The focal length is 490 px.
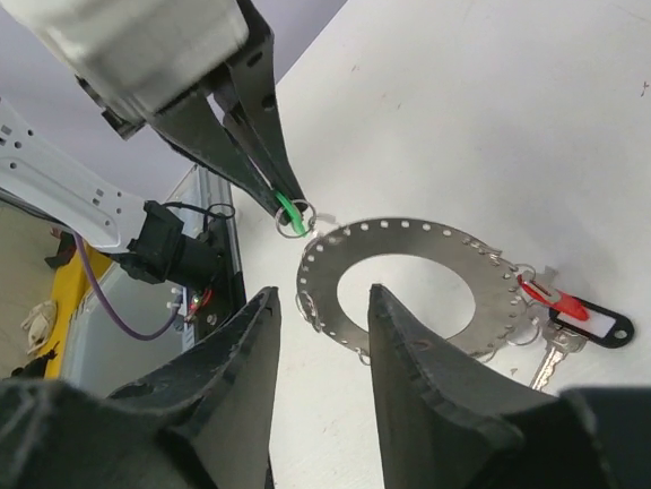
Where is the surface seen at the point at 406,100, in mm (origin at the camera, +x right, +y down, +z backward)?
(85, -151, -507)

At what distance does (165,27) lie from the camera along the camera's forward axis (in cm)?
11.3

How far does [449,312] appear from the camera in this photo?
361 mm

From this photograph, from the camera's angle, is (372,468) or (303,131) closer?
(372,468)

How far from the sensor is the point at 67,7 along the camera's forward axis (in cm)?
10.2

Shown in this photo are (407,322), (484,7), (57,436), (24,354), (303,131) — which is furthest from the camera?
(24,354)

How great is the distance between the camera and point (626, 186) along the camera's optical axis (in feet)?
0.99

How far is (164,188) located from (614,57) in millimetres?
755

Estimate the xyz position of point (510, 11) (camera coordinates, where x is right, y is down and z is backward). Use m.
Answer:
(0.171, -0.215, -0.445)

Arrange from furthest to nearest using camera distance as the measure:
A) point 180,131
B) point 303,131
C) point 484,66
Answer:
point 303,131, point 484,66, point 180,131

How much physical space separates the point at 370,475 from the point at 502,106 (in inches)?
12.21

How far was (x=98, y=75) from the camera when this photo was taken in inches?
4.42

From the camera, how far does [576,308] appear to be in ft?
0.94

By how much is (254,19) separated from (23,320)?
3.32 meters

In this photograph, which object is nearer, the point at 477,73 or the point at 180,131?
the point at 180,131

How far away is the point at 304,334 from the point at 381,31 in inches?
15.23

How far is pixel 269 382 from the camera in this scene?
0.12 meters

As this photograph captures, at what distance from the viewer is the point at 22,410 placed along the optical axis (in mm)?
32

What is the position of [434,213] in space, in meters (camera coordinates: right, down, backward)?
(0.093, -0.027, -0.414)

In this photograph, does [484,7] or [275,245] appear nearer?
[484,7]

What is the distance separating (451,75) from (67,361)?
3.033ft

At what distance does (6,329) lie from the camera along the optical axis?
281.6cm

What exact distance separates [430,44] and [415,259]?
25.2 centimetres
